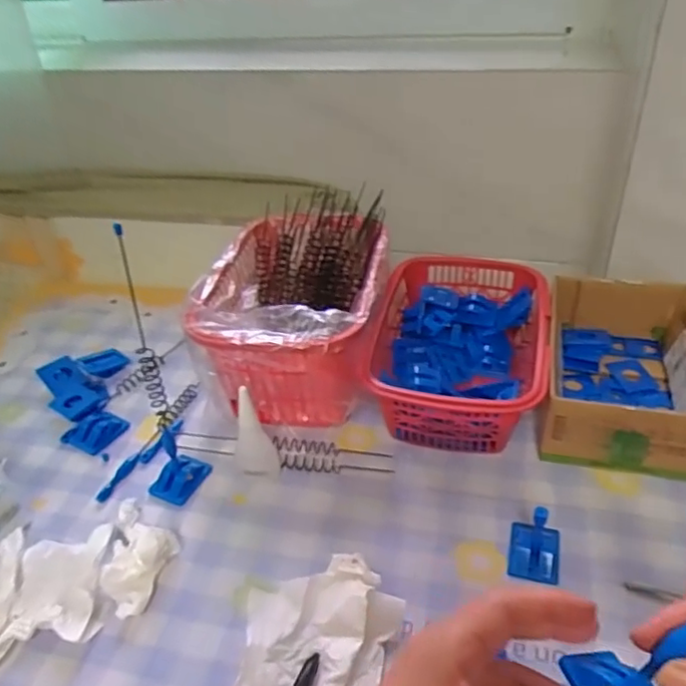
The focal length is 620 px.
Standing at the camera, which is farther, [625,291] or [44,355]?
[44,355]

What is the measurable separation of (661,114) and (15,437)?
2.105 feet

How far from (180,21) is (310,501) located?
2.316 ft

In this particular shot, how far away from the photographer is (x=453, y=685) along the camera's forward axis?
252mm

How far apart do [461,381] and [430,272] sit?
0.124 metres

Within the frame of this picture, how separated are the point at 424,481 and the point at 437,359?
129 millimetres

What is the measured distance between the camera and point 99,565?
16.93 inches

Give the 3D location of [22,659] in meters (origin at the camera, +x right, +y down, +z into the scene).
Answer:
(-0.208, 0.205, 0.402)

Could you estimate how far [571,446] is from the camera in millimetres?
485

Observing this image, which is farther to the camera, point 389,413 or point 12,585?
point 389,413

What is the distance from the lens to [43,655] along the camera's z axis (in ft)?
1.322

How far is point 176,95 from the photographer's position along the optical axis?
0.805m

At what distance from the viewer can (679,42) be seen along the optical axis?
19.90 inches

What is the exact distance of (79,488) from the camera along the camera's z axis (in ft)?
1.691

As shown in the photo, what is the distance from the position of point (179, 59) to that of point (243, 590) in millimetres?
640

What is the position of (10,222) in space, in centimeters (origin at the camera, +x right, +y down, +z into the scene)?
(-44.5, -16.2, 82.9)

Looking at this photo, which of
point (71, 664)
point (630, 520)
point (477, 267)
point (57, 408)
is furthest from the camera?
point (477, 267)

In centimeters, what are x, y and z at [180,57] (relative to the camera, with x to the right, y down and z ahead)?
(-20.3, -35.5, 77.1)

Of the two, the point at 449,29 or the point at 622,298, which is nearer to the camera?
the point at 622,298

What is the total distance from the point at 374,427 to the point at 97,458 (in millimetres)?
242

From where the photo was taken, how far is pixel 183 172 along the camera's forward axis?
0.869m

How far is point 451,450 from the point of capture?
51.7 centimetres

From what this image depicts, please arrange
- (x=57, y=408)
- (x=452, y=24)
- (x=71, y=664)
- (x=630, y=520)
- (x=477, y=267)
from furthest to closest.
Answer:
(x=452, y=24) > (x=477, y=267) > (x=57, y=408) > (x=630, y=520) > (x=71, y=664)
